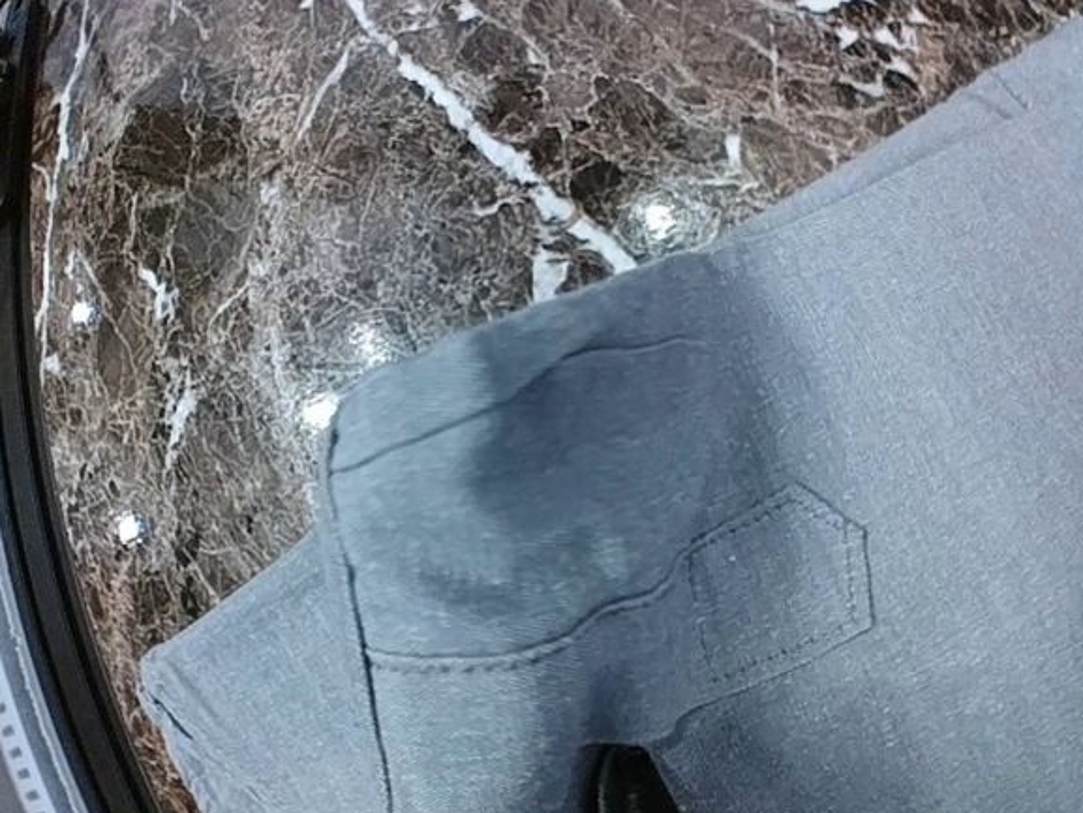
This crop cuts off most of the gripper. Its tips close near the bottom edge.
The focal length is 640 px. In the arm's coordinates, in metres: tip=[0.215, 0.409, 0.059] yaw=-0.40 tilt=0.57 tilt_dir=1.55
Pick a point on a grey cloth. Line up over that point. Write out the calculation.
Grey cloth: at (804, 511)
Going straight down, the gripper lands at: (611, 706)
Gap right in the image ≈ 0.039 m
Gap up in the image ≈ 0.041 m
Image right, in the arm's axes = (cos(yaw), sin(yaw)) = (cos(-0.40), sin(-0.40)) = (0.921, -0.389)
Image up, in the arm's axes = (-sin(yaw), cos(yaw)) = (0.389, 0.921)
Move = gap right × image right + gap up × image up = 0.039 × (0.921, -0.389) + 0.041 × (0.389, 0.921) = (0.052, 0.023) m
Target = tip + move = (0.215, 0.409) + (0.052, 0.023) = (0.267, 0.432) m
Distance to move = √(0.052² + 0.023²) = 0.057 m
Lined up already (within 0.02 m)? 0.057 ≥ 0.02, so no
